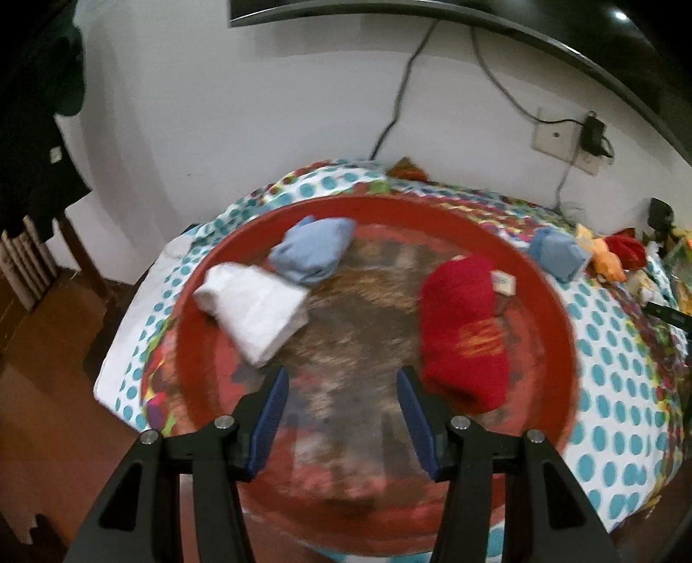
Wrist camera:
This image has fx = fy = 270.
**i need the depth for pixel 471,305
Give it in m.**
~0.159 m.

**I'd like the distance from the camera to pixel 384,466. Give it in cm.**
~13.6 cm.

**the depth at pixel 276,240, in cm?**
~27.7 cm.

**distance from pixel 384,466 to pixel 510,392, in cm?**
~11.0 cm.

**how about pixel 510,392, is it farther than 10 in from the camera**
No.

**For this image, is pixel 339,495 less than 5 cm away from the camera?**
No.

